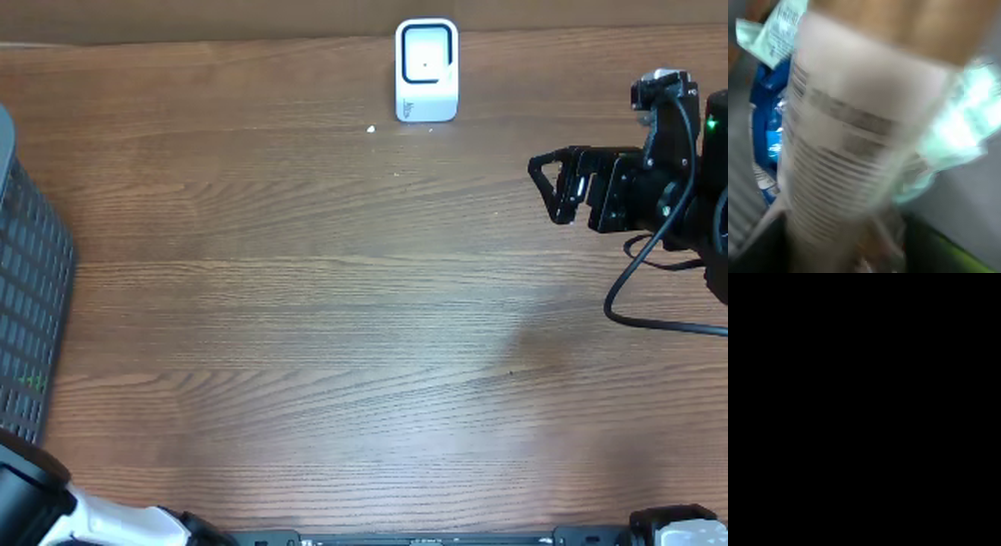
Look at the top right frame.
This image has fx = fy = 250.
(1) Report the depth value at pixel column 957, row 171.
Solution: around 135 millimeters
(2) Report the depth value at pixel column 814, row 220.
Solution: around 76 millimeters
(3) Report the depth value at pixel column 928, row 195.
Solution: around 141 millimeters
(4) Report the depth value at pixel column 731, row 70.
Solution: around 128 millimeters
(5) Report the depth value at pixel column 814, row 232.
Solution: around 77 millimeters
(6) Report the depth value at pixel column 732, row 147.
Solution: around 157 millimeters
